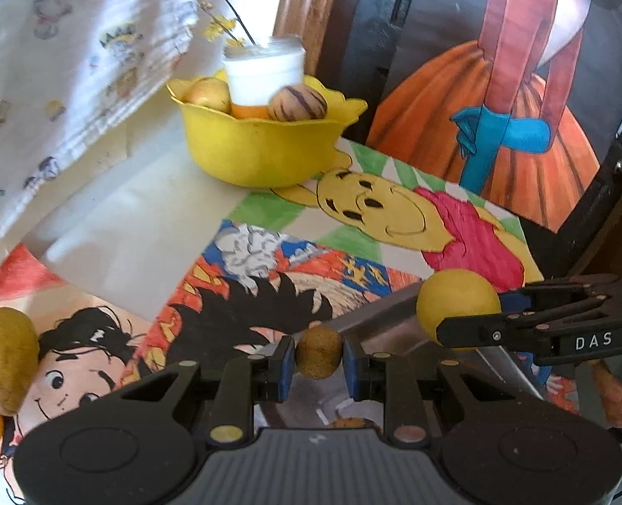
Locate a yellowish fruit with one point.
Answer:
(6, 359)

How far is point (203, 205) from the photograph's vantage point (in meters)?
0.296

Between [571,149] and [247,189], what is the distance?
2.433 feet

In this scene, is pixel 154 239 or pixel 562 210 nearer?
pixel 154 239

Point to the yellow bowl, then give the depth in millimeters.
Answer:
(256, 143), 262 millimeters

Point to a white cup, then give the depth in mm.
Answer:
[265,73], 249 mm

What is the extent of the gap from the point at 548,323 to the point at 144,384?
6.49 inches

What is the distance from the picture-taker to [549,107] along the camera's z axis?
488 millimetres

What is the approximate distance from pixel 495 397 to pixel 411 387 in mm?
26

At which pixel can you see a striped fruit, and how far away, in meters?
[297, 103], 0.240 meters

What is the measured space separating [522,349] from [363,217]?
235 millimetres

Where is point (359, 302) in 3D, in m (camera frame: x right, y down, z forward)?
(0.039, 0.040, 0.245)

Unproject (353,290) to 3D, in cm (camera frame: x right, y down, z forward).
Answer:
(3.5, 3.1, 25.1)

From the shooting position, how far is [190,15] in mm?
241

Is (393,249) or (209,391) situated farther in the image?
(393,249)

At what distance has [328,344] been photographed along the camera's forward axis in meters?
0.143

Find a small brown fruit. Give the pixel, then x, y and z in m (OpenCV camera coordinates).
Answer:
[317, 354], at (0.003, 0.048, 0.143)

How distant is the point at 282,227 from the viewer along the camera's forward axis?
0.292 m

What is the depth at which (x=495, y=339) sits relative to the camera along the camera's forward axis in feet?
0.467

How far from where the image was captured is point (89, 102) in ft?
0.604

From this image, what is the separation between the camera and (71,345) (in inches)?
6.35

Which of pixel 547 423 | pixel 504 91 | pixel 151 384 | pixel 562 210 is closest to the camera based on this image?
pixel 547 423
